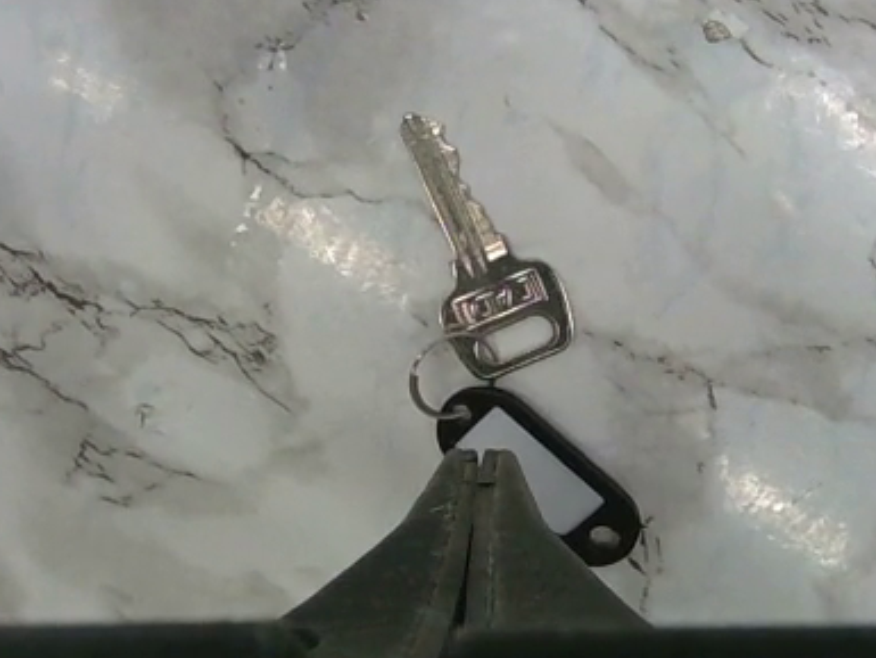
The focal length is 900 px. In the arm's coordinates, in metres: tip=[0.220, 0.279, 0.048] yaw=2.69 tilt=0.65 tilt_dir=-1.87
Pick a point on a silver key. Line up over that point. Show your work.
Silver key: at (503, 292)
Spot straight below the gripper: (506, 413)
Offset right in the picture ≈ 0.000 m
Offset up in the picture ≈ 0.025 m
Picture right, in the arm's axes = (cos(yaw), sin(yaw)) = (cos(2.69), sin(2.69)) = (-0.900, 0.436)
Picture up, in the arm's axes = (-sin(yaw), cos(yaw)) = (-0.436, -0.900)
Move = offset right * picture right + offset up * picture up = 0.000 * (-0.900, 0.436) + 0.025 * (-0.436, -0.900) = (-0.011, -0.023) m
Target = tip + move = (0.220, 0.279) + (-0.011, -0.023) = (0.209, 0.256) m
Distance to move = sqrt((-0.011)^2 + (-0.023)^2) = 0.025 m
Lined up before the move (within 0.02 m)? 0.025 >= 0.02, so no
